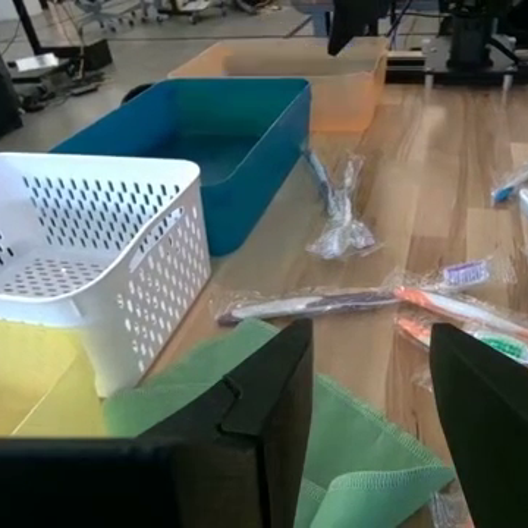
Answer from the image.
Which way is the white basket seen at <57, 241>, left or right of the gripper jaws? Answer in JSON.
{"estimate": "left"}
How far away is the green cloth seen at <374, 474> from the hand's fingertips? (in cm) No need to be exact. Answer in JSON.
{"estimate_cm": 11}
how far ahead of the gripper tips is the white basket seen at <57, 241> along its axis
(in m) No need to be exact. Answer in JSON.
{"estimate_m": 0.28}
